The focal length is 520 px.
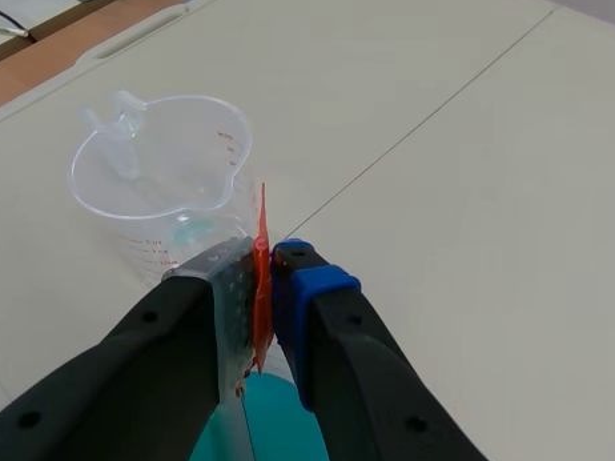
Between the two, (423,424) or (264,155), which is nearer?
(423,424)

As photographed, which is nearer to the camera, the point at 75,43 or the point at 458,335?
the point at 458,335

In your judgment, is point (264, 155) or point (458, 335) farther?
point (264, 155)

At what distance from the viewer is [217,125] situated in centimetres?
30.5

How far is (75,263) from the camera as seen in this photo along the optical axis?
33.9 centimetres

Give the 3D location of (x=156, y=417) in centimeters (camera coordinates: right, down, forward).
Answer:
(-2.4, 3.0, 8.2)

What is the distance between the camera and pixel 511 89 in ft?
1.340

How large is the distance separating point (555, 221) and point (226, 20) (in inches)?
13.43

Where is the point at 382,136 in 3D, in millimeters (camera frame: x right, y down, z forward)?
(56, -69, 388)

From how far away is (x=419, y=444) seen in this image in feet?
0.203

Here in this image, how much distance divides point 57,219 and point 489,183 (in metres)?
0.298

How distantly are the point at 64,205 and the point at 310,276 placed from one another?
31.5 centimetres

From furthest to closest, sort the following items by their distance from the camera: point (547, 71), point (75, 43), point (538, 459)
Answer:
point (75, 43) > point (547, 71) > point (538, 459)

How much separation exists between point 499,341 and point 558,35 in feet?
0.981

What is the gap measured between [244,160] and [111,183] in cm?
8.5

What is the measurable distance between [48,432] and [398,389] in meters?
0.045

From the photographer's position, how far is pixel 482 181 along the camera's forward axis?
14.01 inches

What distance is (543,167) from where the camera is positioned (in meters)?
0.360

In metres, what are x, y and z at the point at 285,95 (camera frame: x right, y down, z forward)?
(-0.017, -0.108, 0.423)

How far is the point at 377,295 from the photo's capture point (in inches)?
12.24

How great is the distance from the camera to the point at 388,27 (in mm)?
469

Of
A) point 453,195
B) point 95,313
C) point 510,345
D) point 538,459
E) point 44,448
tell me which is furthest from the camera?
point 453,195

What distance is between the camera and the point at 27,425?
0.063 metres
